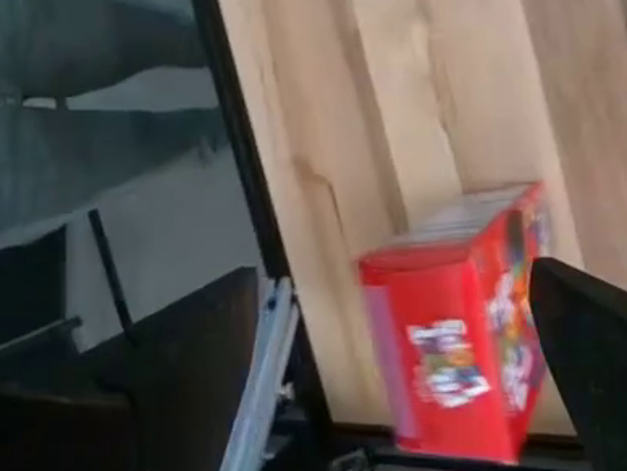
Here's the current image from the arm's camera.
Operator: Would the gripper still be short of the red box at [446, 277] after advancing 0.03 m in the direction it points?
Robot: Yes
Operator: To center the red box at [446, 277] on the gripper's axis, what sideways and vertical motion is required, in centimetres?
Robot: Right: 2.2 cm and down: 2.6 cm
